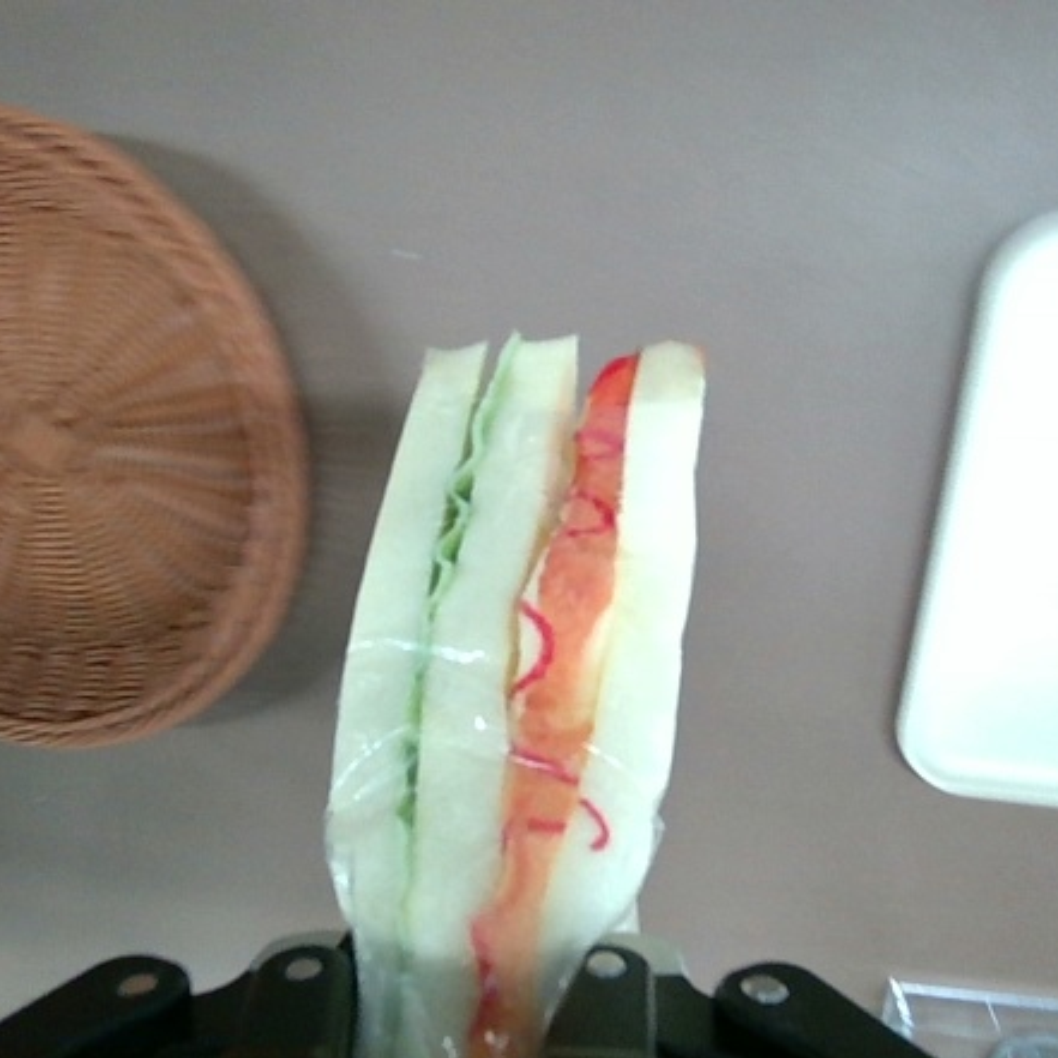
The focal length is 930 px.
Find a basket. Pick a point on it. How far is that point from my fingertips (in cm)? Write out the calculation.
Where the fingertips would meet: pixel (494, 886), depth: about 16.3 cm
Basket: pixel (46, 449), depth: about 45.7 cm
Forward = object depth - fingertip depth = 45.7 - 16.3 = 29.4 cm
Right of the fingertips: about -24.3 cm
Down from the fingertips: about -12.1 cm
Straight-line distance = sqrt(forward^2 + right^2 + down^2) = sqrt(29.4^2 + (-24.3)^2 + (-12.1)^2) = 40.0 cm
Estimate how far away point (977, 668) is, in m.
0.442
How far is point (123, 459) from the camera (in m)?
0.453
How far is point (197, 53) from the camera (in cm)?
40.4
